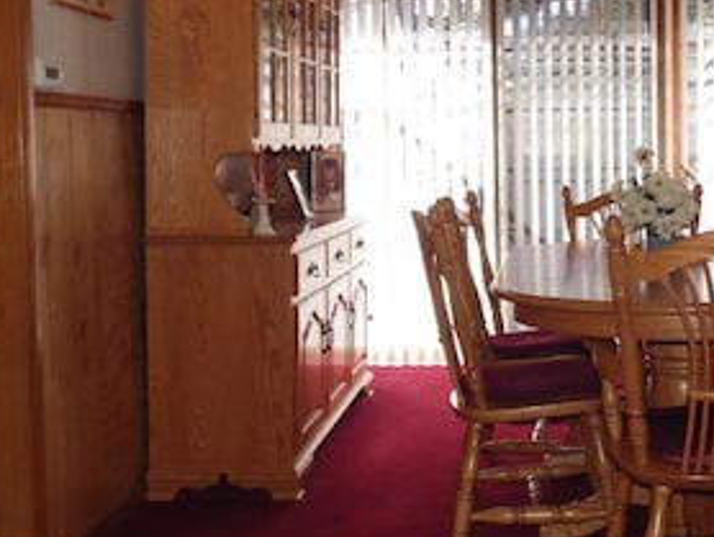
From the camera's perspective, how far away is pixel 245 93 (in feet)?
12.0

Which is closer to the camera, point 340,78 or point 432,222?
point 432,222

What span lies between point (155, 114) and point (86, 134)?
13.0 inches

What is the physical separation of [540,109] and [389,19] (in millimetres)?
915

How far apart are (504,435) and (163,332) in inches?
53.7

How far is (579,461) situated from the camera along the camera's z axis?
3424mm

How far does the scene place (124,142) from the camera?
377 cm

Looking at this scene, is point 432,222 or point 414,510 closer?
point 432,222

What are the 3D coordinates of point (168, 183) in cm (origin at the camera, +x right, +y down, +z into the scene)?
(-59, -27, 373)

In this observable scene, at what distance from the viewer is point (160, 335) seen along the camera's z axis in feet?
12.2

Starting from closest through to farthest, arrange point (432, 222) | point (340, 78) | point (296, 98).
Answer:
point (432, 222), point (296, 98), point (340, 78)

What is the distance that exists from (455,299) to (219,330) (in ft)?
3.47

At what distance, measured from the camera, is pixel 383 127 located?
591 centimetres

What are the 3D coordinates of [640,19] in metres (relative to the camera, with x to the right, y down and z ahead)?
(1.47, -1.29, 5.66)

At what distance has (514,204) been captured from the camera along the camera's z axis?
19.2 ft

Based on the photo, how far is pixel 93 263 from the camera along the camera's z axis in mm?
3489

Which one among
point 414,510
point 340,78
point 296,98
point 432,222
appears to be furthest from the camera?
point 340,78

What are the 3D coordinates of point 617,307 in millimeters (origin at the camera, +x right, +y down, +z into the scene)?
(530, 80, 2262)

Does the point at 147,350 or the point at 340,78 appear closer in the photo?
the point at 147,350

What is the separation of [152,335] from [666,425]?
1.81m

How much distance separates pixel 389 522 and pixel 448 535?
0.71 ft

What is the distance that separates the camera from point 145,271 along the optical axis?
389 centimetres

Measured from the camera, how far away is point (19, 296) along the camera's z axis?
310 cm
